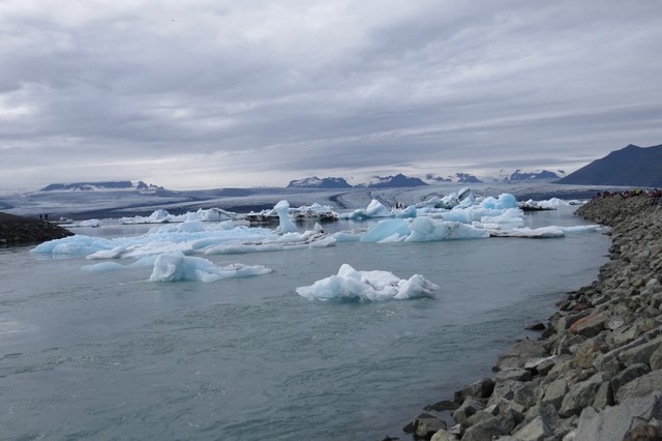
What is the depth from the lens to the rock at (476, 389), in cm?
440.6
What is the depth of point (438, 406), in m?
4.371
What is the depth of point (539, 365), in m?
4.633
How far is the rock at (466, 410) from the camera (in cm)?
390.6
